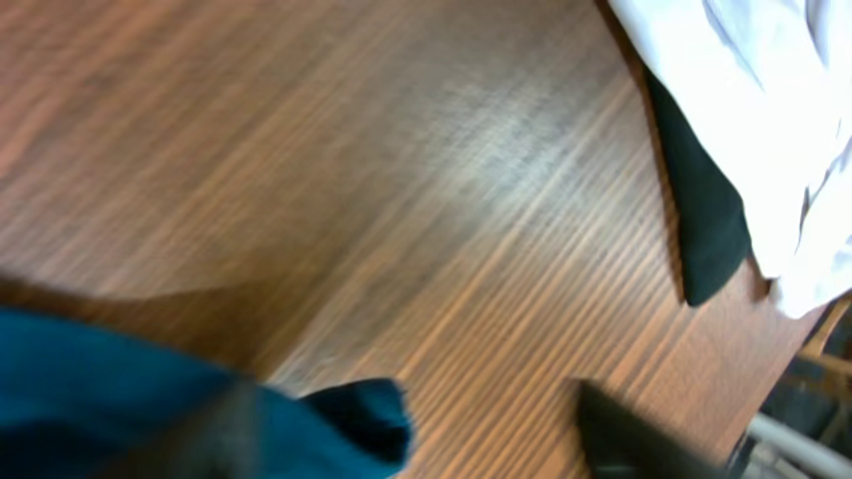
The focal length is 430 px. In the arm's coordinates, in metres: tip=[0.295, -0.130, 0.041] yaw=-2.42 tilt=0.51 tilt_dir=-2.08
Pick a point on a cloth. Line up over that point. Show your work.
Cloth: pixel (96, 387)
Where the gripper would land: (347, 309)
Gap right in the picture ≈ -0.066 m
Gap up in the picture ≈ -0.004 m
Picture right, in the arm's axes = (cos(yaw), sin(yaw)) = (cos(-2.42), sin(-2.42)) = (-0.751, -0.661)
Picture up, in the arm's axes = (-sin(yaw), cos(yaw)) = (0.661, -0.751)
Move = gap right · picture right + gap up · picture up = -0.066 · (-0.751, -0.661) + (-0.004) · (0.661, -0.751) = (0.047, 0.047) m
New position = tip + move = (0.295, -0.130) + (0.047, 0.047) = (0.342, -0.083) m
Length of the move = √(0.047² + 0.047²) = 0.066 m
Lined up before the move (within 0.02 m)? 0.066 ≥ 0.02, so no
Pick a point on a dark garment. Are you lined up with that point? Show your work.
Dark garment: pixel (714, 237)
Where the gripper would land: (347, 309)
Gap right in the picture ≈ 0.182 m
Gap up in the picture ≈ 0.004 m
Picture right, in the arm's axes = (cos(yaw), sin(yaw)) = (cos(-2.42), sin(-2.42)) = (-0.751, -0.661)
Picture up, in the arm's axes = (-sin(yaw), cos(yaw)) = (0.661, -0.751)
Move = gap right · picture right + gap up · picture up = 0.182 · (-0.751, -0.661) + 0.004 · (0.661, -0.751) = (-0.134, -0.123) m
New position = tip + move = (0.295, -0.130) + (-0.134, -0.123) = (0.161, -0.253) m
Length of the move = √((-0.134)² + (-0.123)²) = 0.182 m
Lined up (within 0.02 m)? 0.182 ≥ 0.02, so no
